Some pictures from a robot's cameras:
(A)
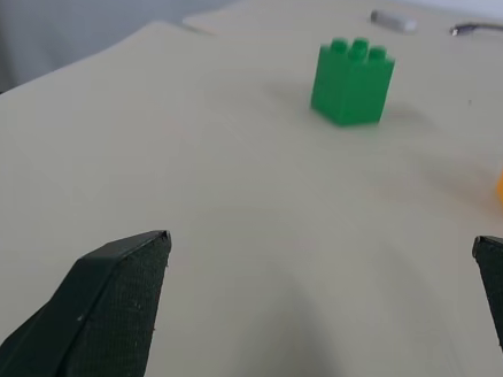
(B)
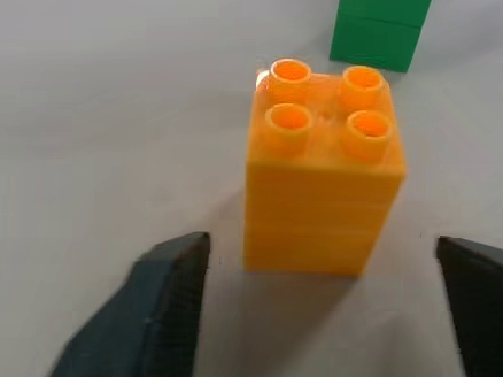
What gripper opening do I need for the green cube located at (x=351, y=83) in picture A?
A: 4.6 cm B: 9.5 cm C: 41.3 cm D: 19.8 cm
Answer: A
